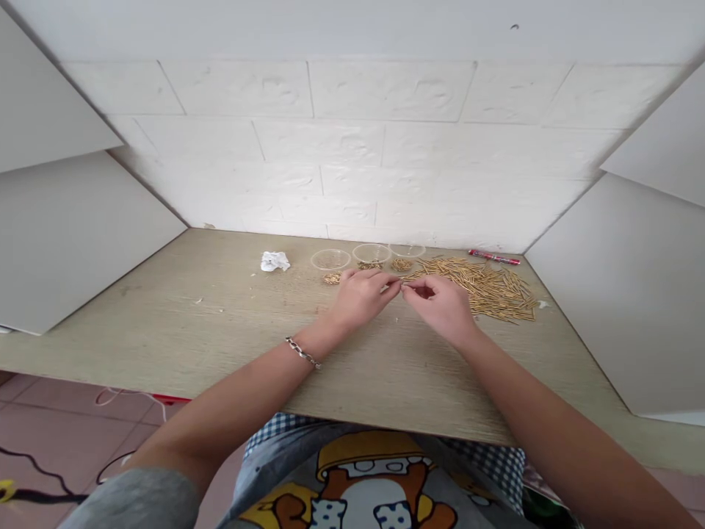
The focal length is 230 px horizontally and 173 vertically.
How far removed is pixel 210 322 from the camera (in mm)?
362

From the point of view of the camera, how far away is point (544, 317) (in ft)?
1.200

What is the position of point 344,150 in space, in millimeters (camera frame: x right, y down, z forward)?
(-13, -237, 371)

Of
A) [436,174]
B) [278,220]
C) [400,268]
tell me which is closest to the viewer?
[436,174]

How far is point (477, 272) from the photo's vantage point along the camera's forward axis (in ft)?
1.479

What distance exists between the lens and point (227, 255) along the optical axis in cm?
50.0

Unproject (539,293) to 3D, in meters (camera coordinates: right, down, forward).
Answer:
(0.335, 0.069, 0.409)

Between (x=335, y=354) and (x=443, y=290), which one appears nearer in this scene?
(x=443, y=290)

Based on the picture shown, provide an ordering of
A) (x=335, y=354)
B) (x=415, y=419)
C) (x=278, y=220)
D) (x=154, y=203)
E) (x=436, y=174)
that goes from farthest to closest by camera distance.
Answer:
(x=154, y=203) > (x=278, y=220) > (x=436, y=174) > (x=335, y=354) > (x=415, y=419)

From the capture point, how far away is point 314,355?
10.33 inches

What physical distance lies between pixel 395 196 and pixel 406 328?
30.4 cm

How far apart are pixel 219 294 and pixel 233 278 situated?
47mm

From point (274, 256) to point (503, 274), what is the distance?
1.462 ft

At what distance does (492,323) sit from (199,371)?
42.0 centimetres

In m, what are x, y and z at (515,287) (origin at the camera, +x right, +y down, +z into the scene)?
(0.296, 0.056, 0.418)

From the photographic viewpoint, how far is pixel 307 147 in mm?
377

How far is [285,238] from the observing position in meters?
0.554

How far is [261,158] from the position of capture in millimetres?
407

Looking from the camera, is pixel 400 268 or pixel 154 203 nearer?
pixel 400 268

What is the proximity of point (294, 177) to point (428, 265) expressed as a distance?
33.6 cm

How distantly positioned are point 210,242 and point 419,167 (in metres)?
0.487

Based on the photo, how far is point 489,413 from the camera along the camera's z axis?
0.845 feet

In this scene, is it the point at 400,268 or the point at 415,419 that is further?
the point at 400,268
